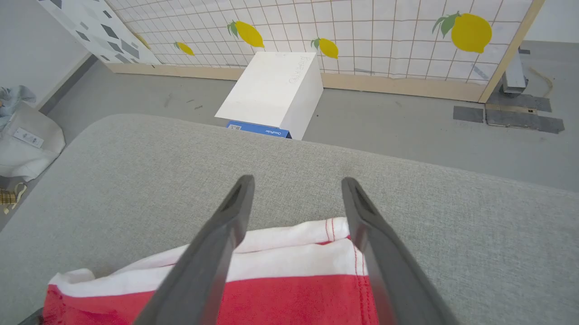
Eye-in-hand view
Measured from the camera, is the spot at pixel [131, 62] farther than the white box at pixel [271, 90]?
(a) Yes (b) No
a
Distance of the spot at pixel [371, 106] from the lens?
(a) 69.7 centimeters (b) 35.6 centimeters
a
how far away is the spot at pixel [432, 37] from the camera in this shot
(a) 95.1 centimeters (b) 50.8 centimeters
b
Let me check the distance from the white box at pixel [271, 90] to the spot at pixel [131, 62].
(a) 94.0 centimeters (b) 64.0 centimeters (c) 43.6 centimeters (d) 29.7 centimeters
a
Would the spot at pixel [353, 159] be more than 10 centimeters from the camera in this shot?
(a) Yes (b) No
a
